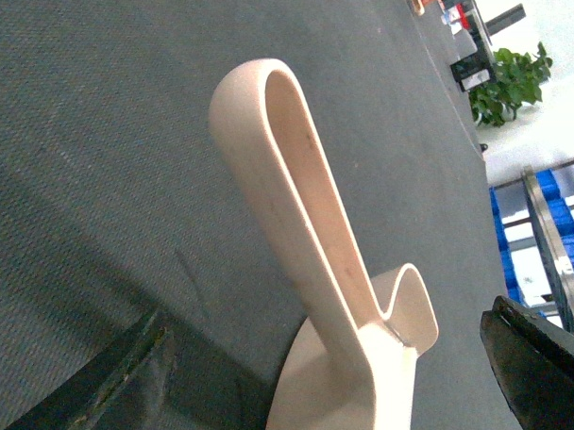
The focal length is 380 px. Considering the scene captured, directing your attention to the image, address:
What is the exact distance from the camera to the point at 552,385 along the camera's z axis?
0.076m

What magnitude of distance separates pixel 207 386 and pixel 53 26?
16.7cm

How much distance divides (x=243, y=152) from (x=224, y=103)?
0.013 m

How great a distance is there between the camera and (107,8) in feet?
0.612

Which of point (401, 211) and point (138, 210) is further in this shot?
point (401, 211)

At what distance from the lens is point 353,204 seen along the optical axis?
1.147 ft

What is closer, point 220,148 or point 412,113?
point 220,148

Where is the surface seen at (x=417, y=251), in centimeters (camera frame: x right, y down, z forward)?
(15.9, 4.4, 45.8)

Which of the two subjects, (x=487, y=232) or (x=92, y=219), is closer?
(x=92, y=219)

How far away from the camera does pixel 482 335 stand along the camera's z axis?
0.110 meters

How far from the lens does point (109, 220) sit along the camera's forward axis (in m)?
0.154

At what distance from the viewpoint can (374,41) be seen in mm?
606

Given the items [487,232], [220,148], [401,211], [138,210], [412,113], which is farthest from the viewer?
[487,232]

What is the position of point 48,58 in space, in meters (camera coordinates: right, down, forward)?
(-0.096, -0.063, 0.154)

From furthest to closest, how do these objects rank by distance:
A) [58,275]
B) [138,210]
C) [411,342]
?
[411,342] → [138,210] → [58,275]

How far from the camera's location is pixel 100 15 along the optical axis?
18.2cm

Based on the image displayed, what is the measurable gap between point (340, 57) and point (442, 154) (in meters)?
0.437

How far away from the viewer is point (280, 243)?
0.106 metres

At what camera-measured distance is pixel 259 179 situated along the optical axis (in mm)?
95

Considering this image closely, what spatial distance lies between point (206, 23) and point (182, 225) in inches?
5.79

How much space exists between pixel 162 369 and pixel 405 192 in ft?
1.456

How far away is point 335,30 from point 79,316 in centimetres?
43.9

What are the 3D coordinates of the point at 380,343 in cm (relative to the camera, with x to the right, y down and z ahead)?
(7.3, 10.0, 29.1)
